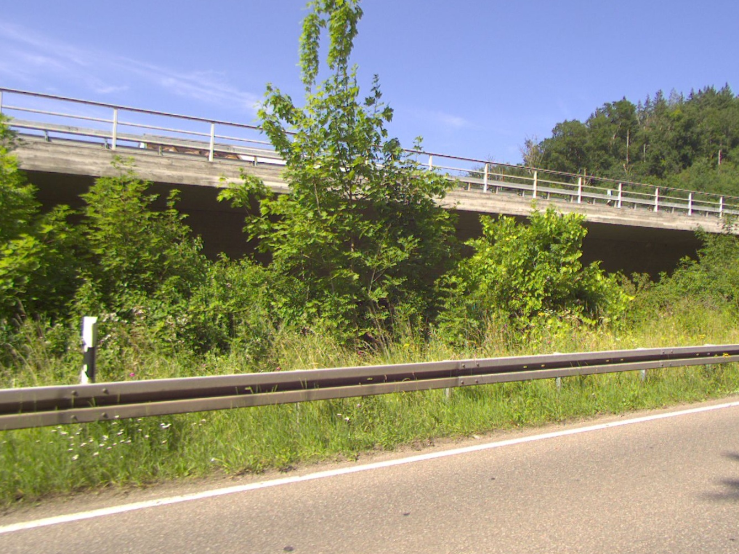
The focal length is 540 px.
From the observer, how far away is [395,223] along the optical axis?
1131 centimetres

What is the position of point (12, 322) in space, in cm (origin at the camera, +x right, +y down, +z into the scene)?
(-521, 64, 798)

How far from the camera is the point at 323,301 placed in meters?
11.9

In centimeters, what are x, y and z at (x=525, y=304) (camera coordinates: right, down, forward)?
(355, 61, 1225)

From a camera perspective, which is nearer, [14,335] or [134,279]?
[14,335]

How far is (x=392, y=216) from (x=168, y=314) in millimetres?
4887

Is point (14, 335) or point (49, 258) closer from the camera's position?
point (14, 335)

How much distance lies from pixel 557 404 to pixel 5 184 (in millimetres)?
8155

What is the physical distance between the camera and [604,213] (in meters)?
21.8

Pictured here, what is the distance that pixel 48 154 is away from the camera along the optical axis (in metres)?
12.7

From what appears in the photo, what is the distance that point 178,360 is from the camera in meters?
7.99

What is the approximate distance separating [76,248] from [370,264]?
502cm

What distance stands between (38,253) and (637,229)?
2503 centimetres

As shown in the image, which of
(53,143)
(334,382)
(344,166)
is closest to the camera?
(334,382)

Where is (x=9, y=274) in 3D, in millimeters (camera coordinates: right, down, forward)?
(-5389, -32, 8196)

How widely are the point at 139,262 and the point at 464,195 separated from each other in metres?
12.0

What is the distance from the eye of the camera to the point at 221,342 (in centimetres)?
883

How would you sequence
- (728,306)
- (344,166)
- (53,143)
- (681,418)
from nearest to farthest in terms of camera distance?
(681,418) → (344,166) → (53,143) → (728,306)

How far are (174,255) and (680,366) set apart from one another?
8409mm

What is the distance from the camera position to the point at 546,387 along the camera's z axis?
6815mm

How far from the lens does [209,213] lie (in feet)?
59.9

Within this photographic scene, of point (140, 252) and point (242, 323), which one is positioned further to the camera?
point (140, 252)

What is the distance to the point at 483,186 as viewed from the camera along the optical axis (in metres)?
19.1
